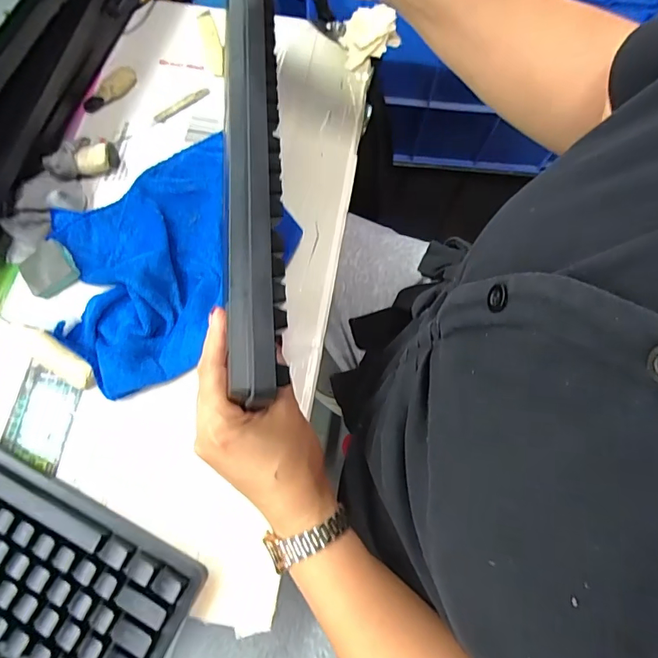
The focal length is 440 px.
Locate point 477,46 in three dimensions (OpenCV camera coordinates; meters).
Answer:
(0.115, -0.218, 0.340)

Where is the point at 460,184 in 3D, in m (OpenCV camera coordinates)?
(0.255, -0.281, 0.851)

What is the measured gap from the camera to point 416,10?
1.121 ft

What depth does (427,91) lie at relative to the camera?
0.704 metres

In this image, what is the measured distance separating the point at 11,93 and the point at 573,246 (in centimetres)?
52.5

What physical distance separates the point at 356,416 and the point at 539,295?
279mm

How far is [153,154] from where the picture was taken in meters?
0.478

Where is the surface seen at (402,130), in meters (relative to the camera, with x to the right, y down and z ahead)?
(0.131, -0.354, 0.785)

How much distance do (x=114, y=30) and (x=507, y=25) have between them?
43.4cm

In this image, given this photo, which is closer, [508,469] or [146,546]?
[508,469]

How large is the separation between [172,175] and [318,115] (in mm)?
177

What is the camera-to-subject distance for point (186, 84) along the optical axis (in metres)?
0.503

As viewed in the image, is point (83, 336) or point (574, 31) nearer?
point (574, 31)

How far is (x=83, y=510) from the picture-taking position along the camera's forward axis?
13.78 inches

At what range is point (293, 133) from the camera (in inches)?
19.05

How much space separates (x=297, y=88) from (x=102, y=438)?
0.419 meters

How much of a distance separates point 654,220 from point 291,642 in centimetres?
48.3

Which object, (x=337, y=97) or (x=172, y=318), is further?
(x=337, y=97)

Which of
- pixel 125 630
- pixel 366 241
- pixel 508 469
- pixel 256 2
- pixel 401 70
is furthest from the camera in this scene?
pixel 401 70

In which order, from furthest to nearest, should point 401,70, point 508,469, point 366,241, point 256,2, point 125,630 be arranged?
point 401,70, point 366,241, point 256,2, point 125,630, point 508,469

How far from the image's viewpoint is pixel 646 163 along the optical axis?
17.3 centimetres

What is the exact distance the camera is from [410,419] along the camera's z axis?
0.272 meters

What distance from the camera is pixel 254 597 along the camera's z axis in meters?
0.355
